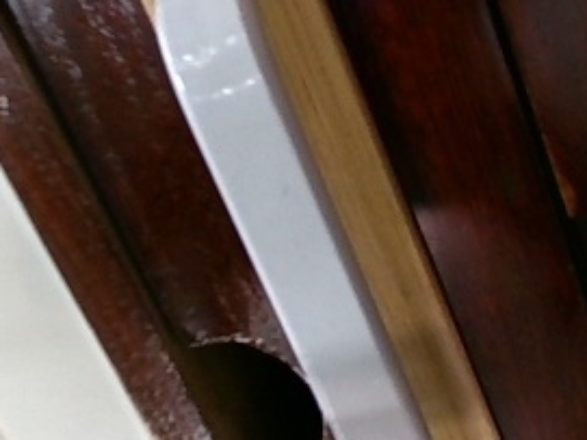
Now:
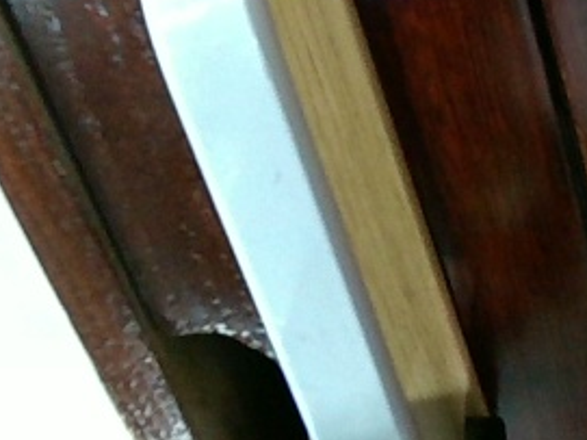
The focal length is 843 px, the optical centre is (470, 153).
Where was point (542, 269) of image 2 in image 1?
[521, 265]
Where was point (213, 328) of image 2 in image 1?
[230, 337]
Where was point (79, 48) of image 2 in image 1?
[98, 91]
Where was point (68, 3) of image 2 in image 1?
[87, 52]
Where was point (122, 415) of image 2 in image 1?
[147, 422]
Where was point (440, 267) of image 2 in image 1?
[430, 268]
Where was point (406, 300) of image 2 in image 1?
[401, 298]
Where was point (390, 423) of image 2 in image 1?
[394, 404]
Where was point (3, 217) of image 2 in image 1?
[34, 247]
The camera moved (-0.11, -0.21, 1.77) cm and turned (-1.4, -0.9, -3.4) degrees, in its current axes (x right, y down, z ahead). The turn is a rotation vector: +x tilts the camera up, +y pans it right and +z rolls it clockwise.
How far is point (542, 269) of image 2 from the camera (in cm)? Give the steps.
Same point in image 1: (521, 265)
Lens distortion: small
Corrected for the turn = (521, 265) rotated by (1.4, 0.9, 3.4) degrees = (528, 247)
Disparity in y = 247 − 269 = -22 px
Pixels from centre = 247 − 153 = 94 px
Depth = (focal length × move down − pixels from centre × move ahead) ÷ disparity = (843 × (-0.21) − 94 × 1.77) ÷ (-22) = (-177.03 − 166.38) ÷ (-22) = -343.41 ÷ (-22) = 15.6 cm
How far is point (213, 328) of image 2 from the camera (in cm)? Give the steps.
Same point in image 1: (230, 337)
Lens distortion: small
Corrected for the turn = (230, 337) rotated by (1.4, 0.9, 3.4) degrees = (236, 301)
Disparity in y = 301 − 328 = -27 px
Pixels from centre = 301 − 153 = 148 px
Depth = (focal length × move down − pixels from centre × move ahead) ÷ disparity = (843 × (-0.21) − 148 × 1.77) ÷ (-27) = (-177.03 − 261.96) ÷ (-27) = -438.99 ÷ (-27) = 16.3 cm
